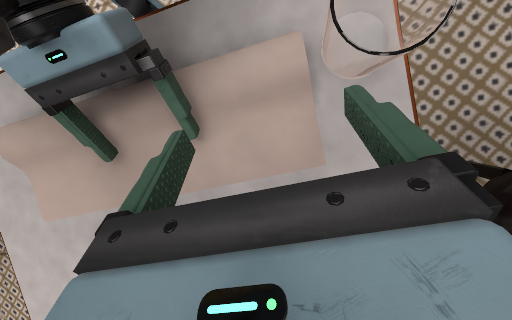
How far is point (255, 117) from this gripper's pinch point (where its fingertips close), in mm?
104

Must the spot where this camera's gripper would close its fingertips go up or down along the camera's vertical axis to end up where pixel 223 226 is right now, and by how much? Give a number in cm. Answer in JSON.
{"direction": "down", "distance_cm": 4.6}

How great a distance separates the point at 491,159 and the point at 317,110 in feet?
3.551

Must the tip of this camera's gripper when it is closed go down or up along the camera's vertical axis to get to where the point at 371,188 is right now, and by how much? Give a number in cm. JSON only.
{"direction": "down", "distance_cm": 3.4}

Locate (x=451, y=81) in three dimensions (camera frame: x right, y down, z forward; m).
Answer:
(0.781, -0.313, 0.856)

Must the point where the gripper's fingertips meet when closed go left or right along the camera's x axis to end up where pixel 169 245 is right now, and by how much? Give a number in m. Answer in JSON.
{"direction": "left", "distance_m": 0.029}

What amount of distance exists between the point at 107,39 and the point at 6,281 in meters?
2.146

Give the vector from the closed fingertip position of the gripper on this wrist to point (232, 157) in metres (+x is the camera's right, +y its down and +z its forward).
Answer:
(-0.033, 0.023, 0.113)

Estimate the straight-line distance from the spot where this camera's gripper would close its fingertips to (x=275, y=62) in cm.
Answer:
10.0

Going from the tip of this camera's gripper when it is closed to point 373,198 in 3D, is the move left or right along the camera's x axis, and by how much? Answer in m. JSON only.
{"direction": "right", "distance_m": 0.026}

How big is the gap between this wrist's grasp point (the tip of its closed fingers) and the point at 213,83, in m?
0.113

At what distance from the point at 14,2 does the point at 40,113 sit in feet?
0.718

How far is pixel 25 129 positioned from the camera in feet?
0.924

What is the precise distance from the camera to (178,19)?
25.5 centimetres

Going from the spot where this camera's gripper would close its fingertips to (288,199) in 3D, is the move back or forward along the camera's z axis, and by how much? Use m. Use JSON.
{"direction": "back", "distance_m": 0.088}

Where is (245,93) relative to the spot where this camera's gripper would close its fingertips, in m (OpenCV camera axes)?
(-0.016, -0.046, 0.084)

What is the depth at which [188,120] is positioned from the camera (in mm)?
238

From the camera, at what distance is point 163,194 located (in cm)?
11.5

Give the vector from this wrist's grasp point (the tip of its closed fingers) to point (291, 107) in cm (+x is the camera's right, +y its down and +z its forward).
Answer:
(3.6, -3.3, 9.2)

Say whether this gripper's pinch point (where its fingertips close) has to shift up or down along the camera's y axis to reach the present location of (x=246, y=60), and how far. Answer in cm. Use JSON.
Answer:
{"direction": "up", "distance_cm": 7.8}
